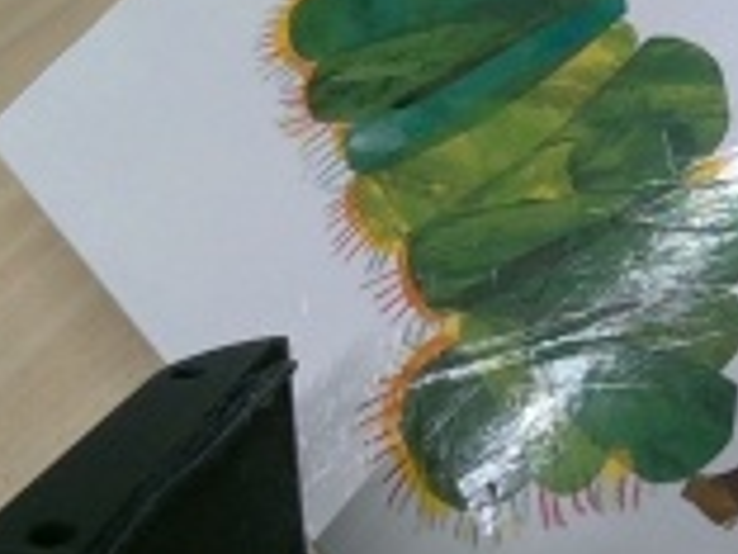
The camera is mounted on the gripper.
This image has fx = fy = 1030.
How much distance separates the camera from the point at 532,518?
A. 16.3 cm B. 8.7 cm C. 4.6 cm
B.
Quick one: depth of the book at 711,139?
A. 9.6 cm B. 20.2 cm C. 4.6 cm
A.
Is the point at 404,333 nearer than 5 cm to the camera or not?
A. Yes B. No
B.
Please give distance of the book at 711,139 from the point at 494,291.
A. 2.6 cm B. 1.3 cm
A.
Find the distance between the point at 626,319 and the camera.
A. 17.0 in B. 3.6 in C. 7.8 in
B.
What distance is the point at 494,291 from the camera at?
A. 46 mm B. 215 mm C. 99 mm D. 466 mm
C.
